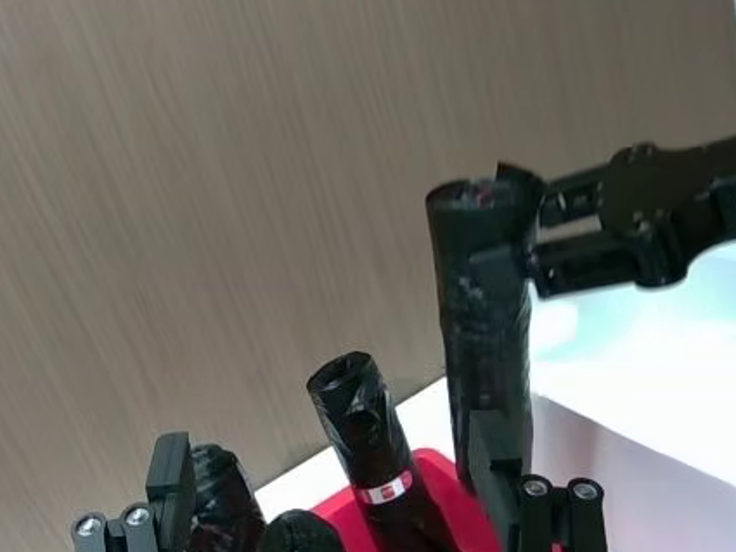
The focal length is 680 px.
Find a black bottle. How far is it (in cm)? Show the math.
Pixel: (347, 390)
Opposite edges: (355, 496), (417, 468)
Size in pixels = √((417 − 355)² + (496 − 468)²) = 68 px
True size ≈ 4.0 cm
Depth = focal length × true size / size in pixels = 680 × 4.0 / 68 = 40.0 cm
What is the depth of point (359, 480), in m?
0.398
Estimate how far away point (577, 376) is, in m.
0.557
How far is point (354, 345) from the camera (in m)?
0.619
